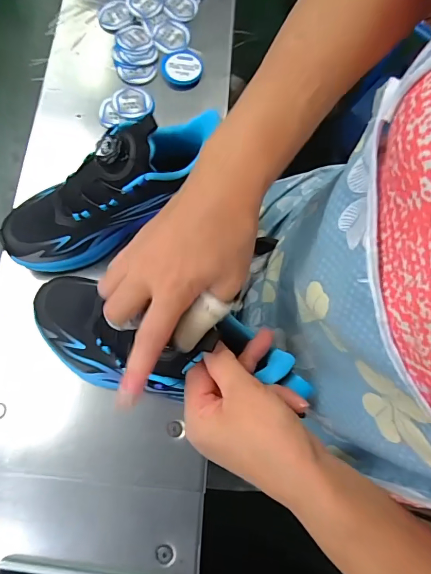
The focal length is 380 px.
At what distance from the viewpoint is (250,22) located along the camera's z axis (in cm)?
114.6

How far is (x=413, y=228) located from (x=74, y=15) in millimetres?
551

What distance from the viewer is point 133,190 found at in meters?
0.328

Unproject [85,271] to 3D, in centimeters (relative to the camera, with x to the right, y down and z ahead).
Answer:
(-14.5, -1.7, 40.1)

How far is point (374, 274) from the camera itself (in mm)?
203

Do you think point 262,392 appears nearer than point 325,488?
No

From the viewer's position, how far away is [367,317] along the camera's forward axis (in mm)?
214

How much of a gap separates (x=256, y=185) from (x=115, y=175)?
0.146 metres

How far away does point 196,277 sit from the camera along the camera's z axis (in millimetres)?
238

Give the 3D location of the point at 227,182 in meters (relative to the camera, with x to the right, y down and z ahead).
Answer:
(0.005, -0.065, 0.238)

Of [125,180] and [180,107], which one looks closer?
[125,180]

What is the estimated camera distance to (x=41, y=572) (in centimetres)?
30.5

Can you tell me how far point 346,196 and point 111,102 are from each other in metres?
0.353

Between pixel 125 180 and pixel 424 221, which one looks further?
pixel 125 180

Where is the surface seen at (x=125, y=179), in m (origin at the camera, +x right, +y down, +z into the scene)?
(-0.081, -0.094, 0.325)

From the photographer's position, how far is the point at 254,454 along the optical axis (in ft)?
0.745

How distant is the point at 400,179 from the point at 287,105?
0.092 meters

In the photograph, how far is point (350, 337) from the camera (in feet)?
0.743

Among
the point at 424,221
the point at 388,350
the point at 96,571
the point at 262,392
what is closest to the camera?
the point at 424,221

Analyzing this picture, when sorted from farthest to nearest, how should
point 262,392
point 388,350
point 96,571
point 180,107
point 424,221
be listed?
point 180,107
point 96,571
point 262,392
point 388,350
point 424,221

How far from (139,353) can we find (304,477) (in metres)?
0.117

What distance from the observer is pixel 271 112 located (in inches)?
9.43

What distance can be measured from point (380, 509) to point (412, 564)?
26 mm
